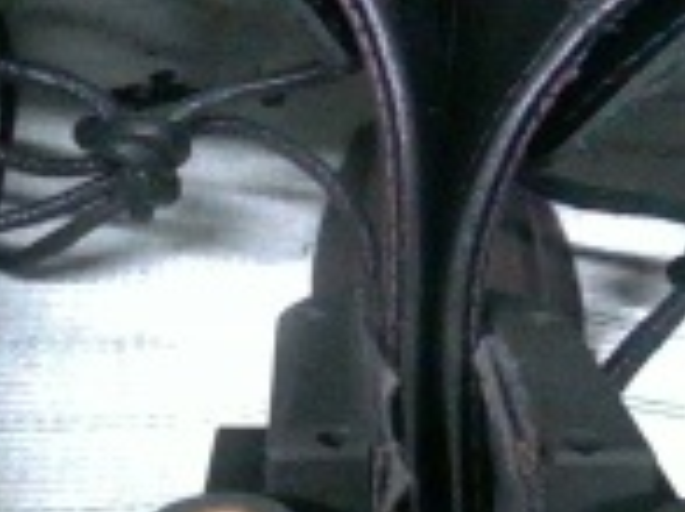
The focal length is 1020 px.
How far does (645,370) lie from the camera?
0.626 ft

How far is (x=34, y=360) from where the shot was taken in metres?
0.200

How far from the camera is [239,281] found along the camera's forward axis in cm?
20.8

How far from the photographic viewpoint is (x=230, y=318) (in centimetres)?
20.3

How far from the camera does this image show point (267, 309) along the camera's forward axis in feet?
0.670

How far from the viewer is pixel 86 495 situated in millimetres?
186

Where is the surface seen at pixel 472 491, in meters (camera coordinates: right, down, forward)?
(0.012, 0.021, 0.091)

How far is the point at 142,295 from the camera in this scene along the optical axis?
0.207 m

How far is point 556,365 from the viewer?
0.296 feet

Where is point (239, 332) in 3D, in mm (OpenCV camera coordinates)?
(-21, 16, 202)

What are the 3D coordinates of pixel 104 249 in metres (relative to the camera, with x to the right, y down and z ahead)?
(-0.050, -0.001, 0.212)

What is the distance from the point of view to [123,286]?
0.682 ft
